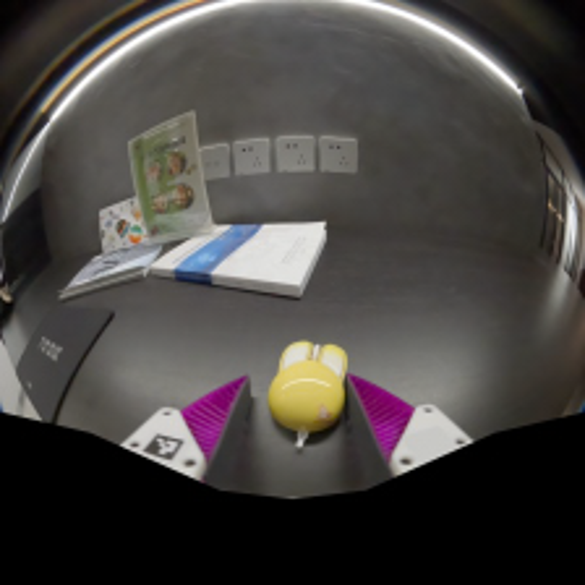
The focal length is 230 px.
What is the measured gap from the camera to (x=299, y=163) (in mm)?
476

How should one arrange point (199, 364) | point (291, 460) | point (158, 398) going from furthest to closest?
point (199, 364) > point (158, 398) > point (291, 460)

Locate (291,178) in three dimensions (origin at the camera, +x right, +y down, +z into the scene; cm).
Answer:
(-0.4, -26.9, 49.9)

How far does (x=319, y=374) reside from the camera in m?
0.146

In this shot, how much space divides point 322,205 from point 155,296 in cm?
42.3

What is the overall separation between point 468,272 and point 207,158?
661mm

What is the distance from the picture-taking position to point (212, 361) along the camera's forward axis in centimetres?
22.3

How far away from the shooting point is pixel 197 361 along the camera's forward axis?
0.222 metres

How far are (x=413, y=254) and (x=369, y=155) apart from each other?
0.258 metres

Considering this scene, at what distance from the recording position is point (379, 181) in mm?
486

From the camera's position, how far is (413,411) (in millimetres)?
93

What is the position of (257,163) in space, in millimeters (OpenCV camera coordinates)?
(-85, -306, 478)

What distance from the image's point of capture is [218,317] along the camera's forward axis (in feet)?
0.934

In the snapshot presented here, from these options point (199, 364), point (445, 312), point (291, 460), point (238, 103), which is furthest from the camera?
point (238, 103)

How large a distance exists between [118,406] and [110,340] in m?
0.120

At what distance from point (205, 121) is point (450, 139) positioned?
0.642 metres

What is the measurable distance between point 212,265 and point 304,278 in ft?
0.508

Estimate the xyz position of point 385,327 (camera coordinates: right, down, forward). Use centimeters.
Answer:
(11.2, 4.4, 26.0)

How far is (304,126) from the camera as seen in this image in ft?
1.399

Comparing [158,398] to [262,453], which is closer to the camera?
[262,453]

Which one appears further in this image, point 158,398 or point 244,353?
point 244,353

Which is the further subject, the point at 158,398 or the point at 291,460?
the point at 158,398

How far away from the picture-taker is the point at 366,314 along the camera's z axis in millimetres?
282
